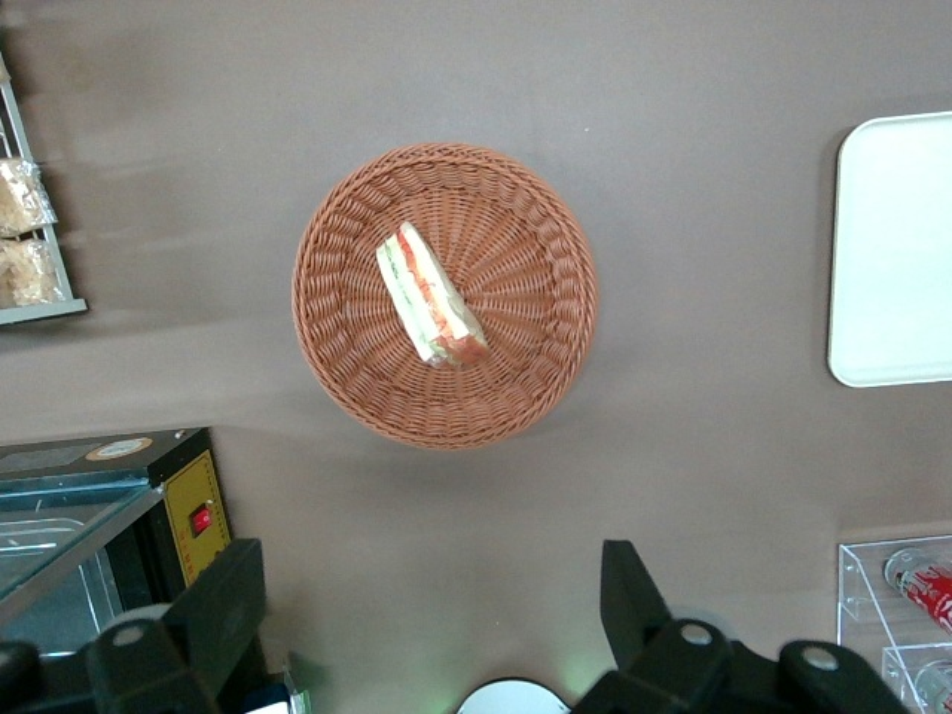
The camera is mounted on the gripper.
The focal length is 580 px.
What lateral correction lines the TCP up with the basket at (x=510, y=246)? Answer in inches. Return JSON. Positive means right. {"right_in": 2}
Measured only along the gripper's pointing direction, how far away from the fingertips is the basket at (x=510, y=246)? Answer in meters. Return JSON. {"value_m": 0.44}
